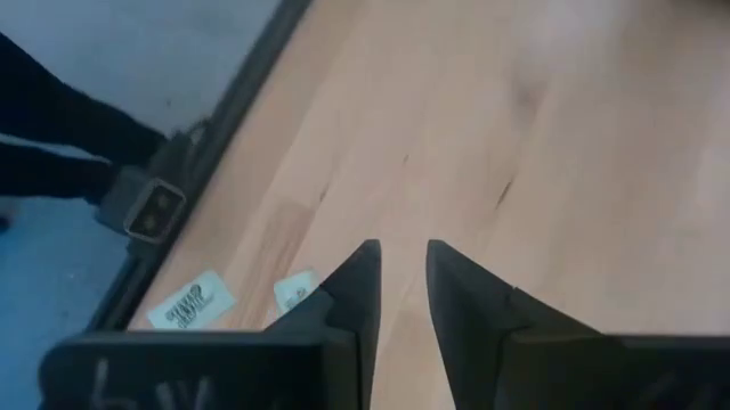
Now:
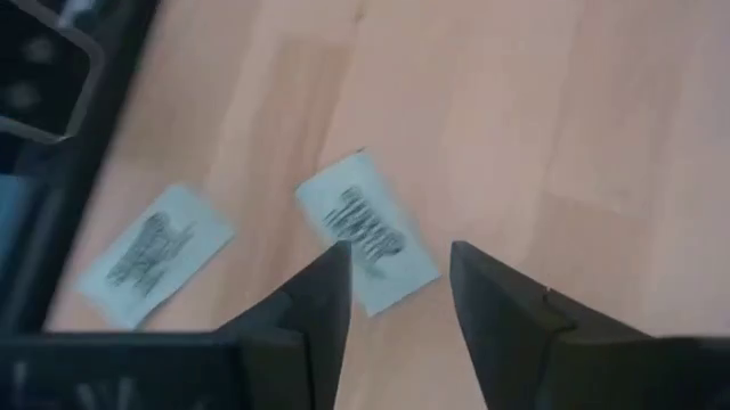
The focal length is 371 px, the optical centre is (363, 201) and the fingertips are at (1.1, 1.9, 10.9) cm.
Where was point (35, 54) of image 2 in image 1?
[160, 202]
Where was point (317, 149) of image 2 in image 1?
[288, 264]
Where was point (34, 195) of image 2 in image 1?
[133, 262]
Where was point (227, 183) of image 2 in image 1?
[237, 274]
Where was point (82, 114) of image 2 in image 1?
[169, 230]
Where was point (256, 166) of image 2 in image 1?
[254, 268]
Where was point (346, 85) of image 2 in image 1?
[309, 232]
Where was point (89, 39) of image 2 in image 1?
[182, 191]
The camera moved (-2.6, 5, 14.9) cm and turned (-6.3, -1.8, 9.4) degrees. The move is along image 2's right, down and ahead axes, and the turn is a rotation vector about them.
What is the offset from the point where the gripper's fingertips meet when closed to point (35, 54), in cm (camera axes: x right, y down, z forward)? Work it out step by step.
In image 1: (160, 202)
Lens distortion: small
With the camera's turn undone = (160, 202) rotated by (6.3, 1.8, -9.4) degrees = (174, 193)
Disparity in x = 174 - 35 = 139 px
Pixels from centre = 174 - 363 = -189 px
Depth = (focal length * move right - pixels from centre * move ahead) / disparity = (371 * (-2.6) - (-189) * 14.9) / 139 = (-964.6 - (-2816.1)) / 139 = 1851.5 / 139 = 13.3 cm
Right of the camera: about -11.9 cm
Down from the camera: about -5.4 cm
Offset = (right, down, depth) - fingertips = (-11.9, -5.4, 13.3) - (1.1, 1.9, 10.9) = (-13.0, -7.3, 2.4) cm
Between the fingers? no
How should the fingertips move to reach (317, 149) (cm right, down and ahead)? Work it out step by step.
In image 1: (288, 264)
Lens distortion: small
With the camera's turn undone = (288, 264) rotated by (6.3, 1.8, -9.4) degrees = (309, 233)
Disparity in y = 233 - 149 = 84 px
Pixels from centre = 233 - 201 = 32 px
Depth = (focal length * move down - pixels from centre * move ahead) / disparity = (371 * 5 - 32 * 14.9) / 84 = (1855 - 476.8) / 84 = 1378.2 / 84 = 16.4 cm
Right of the camera = (x - centre x) * depth / focal length = (317 - 363) * 16.4 / 371 = -2.0 cm
Down from the camera = (y - centre y) * depth / focal length = (149 - 201) * 16.4 / 371 = -2.3 cm
Offset = (right, down, depth) - fingertips = (-2.0, -2.3, 16.4) - (1.1, 1.9, 10.9) = (-3.1, -4.2, 5.5) cm
Between the fingers? no
